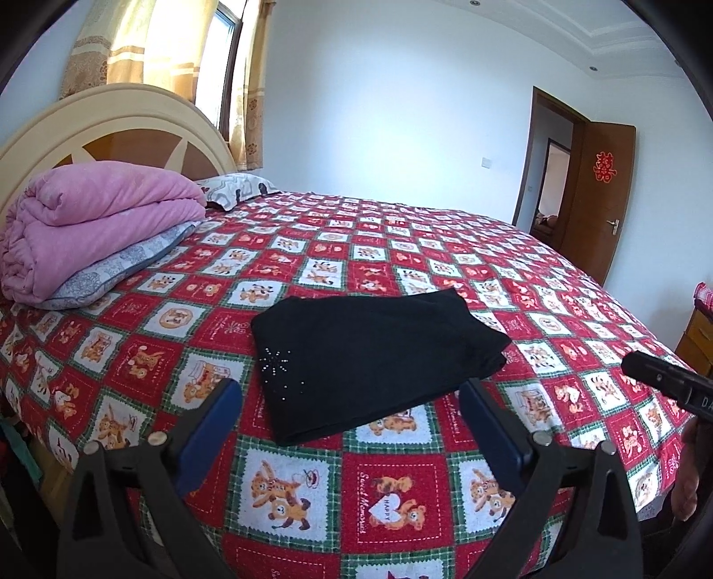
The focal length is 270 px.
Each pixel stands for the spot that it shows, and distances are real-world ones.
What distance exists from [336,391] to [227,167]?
1647mm

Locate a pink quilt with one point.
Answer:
[89, 223]

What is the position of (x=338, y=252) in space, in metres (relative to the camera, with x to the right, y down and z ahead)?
(-0.024, -0.119, 0.619)

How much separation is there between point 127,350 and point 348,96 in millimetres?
2380

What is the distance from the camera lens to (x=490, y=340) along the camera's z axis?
31.4 centimetres

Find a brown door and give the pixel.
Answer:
(602,201)

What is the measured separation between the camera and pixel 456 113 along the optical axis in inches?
72.01

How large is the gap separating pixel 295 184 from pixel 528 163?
226.5cm

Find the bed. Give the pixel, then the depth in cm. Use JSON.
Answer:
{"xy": [557, 285], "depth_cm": 63.6}

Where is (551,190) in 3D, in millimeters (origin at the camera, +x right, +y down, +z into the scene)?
(3374, -1891, 3305)

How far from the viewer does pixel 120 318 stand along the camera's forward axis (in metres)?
0.301

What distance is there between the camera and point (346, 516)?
168 millimetres

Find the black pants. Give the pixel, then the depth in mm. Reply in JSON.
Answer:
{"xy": [374, 356], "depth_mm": 272}

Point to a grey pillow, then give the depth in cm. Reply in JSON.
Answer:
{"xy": [120, 267], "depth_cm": 36.2}

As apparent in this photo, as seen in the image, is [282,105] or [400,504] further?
[282,105]

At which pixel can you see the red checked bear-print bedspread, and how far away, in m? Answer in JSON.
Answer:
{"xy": [388, 503], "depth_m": 0.178}

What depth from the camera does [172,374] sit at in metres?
0.249

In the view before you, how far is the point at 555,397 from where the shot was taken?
0.275 meters

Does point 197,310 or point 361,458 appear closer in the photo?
point 361,458

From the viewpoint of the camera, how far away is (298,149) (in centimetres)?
203.9

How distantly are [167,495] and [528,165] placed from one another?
3.022 metres

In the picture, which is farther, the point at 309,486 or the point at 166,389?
the point at 166,389

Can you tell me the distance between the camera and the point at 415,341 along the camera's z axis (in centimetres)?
29.4
